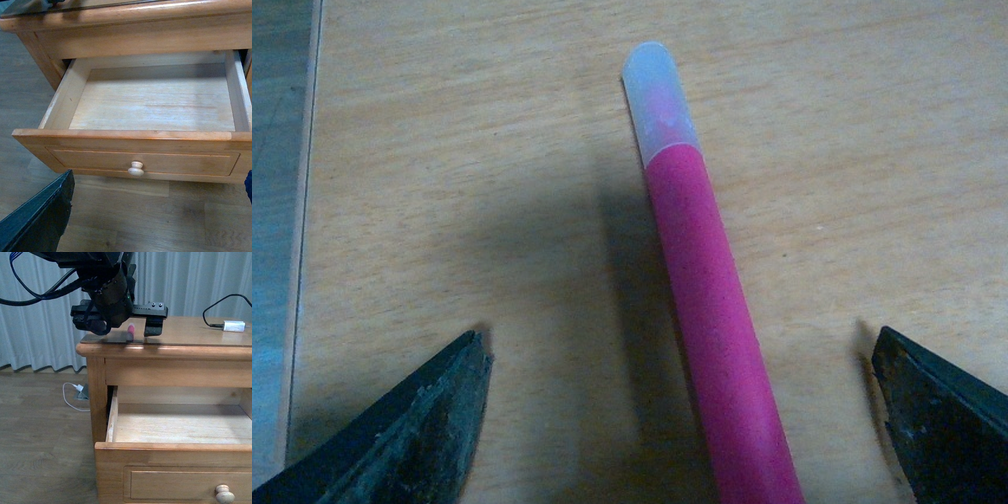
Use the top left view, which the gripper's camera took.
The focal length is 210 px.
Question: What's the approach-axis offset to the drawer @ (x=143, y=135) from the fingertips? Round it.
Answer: 16 centimeters more.

